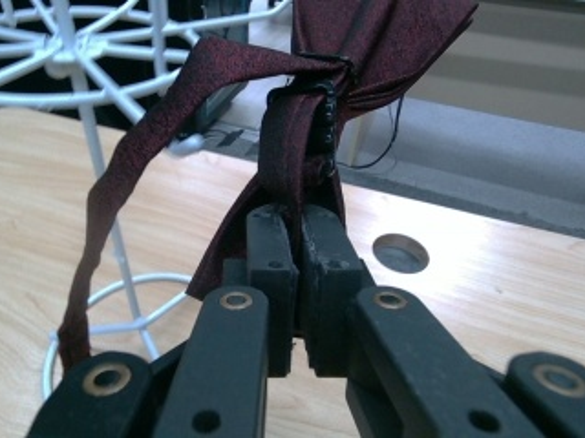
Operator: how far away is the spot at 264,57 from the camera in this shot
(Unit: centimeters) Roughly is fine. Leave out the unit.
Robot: 9
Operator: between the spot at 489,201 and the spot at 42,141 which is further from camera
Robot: spot at 489,201
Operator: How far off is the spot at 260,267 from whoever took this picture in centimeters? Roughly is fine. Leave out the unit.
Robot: 8
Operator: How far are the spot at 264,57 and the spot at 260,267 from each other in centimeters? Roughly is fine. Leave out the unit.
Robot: 5
